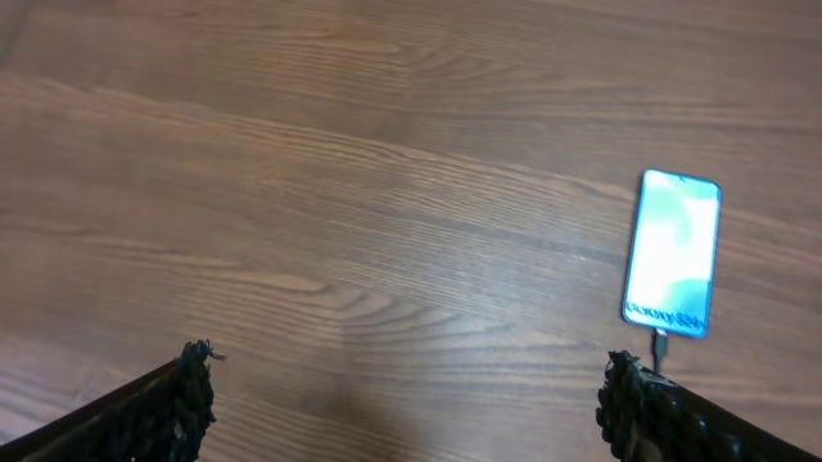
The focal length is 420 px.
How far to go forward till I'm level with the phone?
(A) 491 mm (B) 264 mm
(B)
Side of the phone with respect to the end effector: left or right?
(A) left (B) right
(B)
